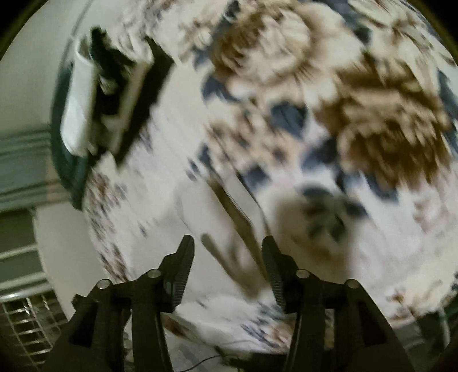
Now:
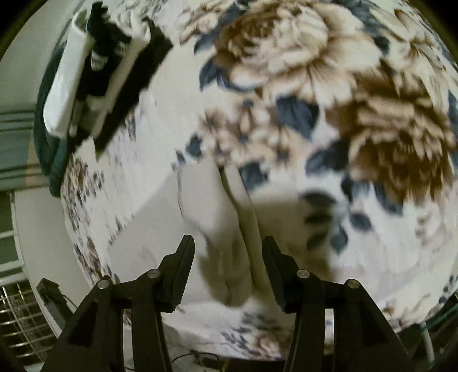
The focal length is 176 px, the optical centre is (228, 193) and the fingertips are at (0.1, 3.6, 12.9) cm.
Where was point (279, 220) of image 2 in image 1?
[282, 216]
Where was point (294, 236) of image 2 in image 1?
[296, 229]
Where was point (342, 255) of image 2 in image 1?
[342, 243]
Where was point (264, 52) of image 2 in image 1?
[254, 62]
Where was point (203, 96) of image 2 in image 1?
[206, 109]
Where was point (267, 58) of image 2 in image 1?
[258, 68]
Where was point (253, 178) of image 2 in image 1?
[257, 180]
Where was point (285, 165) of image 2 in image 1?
[282, 166]
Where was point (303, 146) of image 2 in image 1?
[296, 146]
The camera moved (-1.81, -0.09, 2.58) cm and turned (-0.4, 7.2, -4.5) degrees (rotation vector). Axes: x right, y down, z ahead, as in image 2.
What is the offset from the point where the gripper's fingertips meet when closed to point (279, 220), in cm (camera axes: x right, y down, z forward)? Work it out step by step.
Match in image 1: (282, 216)
Lens distortion: small
With the camera's turn undone = (282, 216) rotated by (0.4, -7.2, 4.5) degrees = (257, 217)
Shift in x = 257 − 279 = -22 px
Pixels from centre = 257 − 228 = 29 px
Depth = (focal length × move right − pixels from centre × move ahead) ÷ shift = (176 × (-1.81) − 29 × 2.58) ÷ (-22) = (-318.56 − 74.82) ÷ (-22) = -393.38 ÷ (-22) = 17.9 cm
Right of the camera ≈ 5.4 cm
Down from the camera ≈ 2.8 cm
From the fingertips = (right, down, depth) − fingertips = (5.4, 2.8, 17.9) − (0.1, 3.6, 12.9) = (5.3, -0.8, 5.0) cm
Between the fingers? no
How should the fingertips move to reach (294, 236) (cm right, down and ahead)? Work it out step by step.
Match in image 1: (296, 229)
Lens distortion: small
With the camera's turn undone = (296, 229) rotated by (0.4, -7.2, 4.5) degrees = (269, 231)
Shift in x = 269 − 294 = -25 px
Pixels from centre = 269 − 228 = 41 px
Depth = (focal length × move right − pixels from centre × move ahead) ÷ shift = (176 × (-1.81) − 41 × 2.58) ÷ (-25) = (-318.56 − 105.78) ÷ (-25) = -424.34 ÷ (-25) = 17.0 cm
Right of the camera ≈ 6.8 cm
Down from the camera ≈ 4.4 cm
From the fingertips = (right, down, depth) − fingertips = (6.8, 4.4, 17.0) − (0.1, 3.6, 12.9) = (6.7, 0.8, 4.1) cm
Between the fingers? no
